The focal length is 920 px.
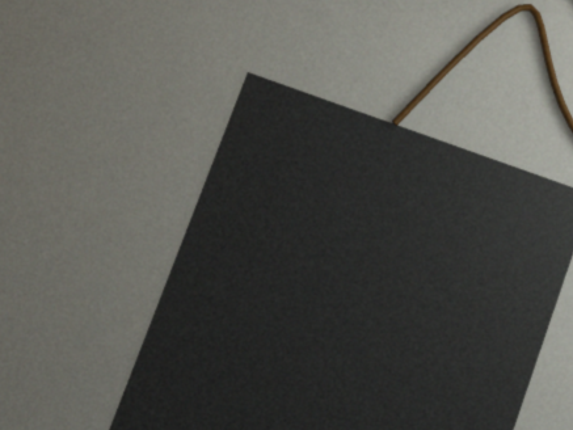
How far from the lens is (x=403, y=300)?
0.52m

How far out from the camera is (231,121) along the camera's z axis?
543mm

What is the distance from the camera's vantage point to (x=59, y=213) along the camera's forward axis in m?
0.54

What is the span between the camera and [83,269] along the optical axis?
1.764 feet

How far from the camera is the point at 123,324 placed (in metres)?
0.53

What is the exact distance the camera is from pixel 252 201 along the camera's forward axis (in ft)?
1.76

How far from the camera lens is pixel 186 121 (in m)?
0.55

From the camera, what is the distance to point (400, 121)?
1.750 ft
